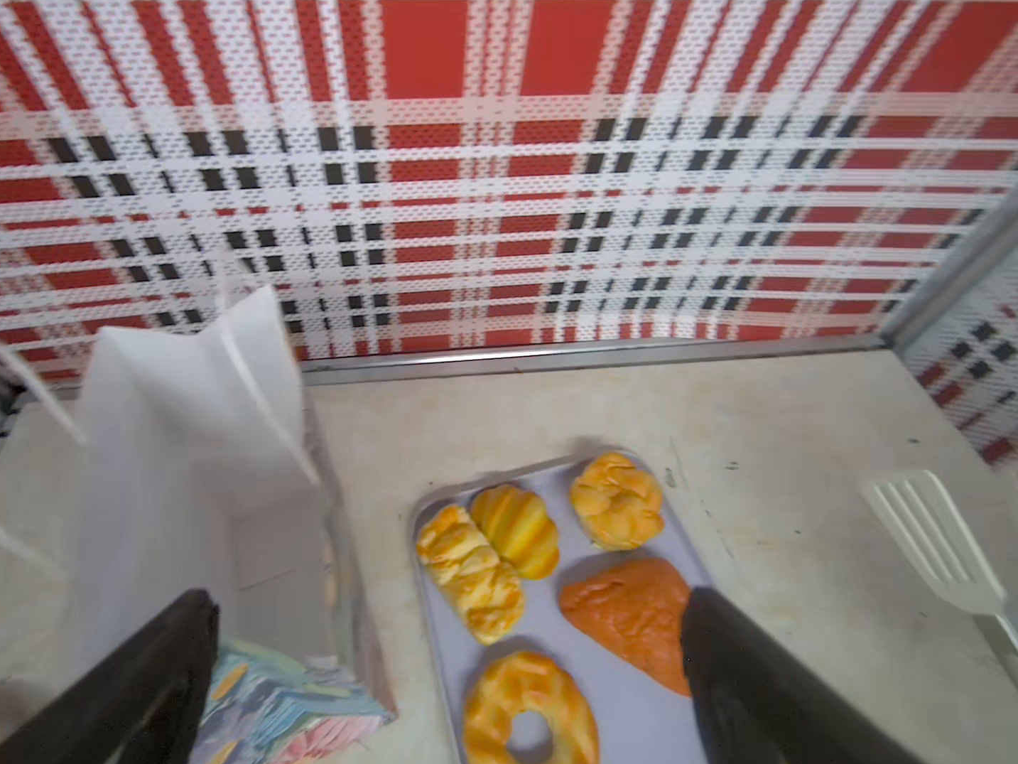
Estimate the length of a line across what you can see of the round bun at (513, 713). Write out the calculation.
True size ≈ 9.9 cm
Edges: (464, 713), (592, 713)
Size in pixels = 592 − 464 = 128 px
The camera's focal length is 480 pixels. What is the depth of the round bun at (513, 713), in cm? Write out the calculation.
Depth = focal length × true size / size in pixels = 480 × 9.9 / 128 = 37.1 cm
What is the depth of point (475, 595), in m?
0.408
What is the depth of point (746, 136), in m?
0.474
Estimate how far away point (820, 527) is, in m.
0.498
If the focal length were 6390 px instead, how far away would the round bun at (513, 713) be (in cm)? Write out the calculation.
Depth = focal length × true size / size in pixels = 6390 × 9.9 / 128 = 494.2 cm
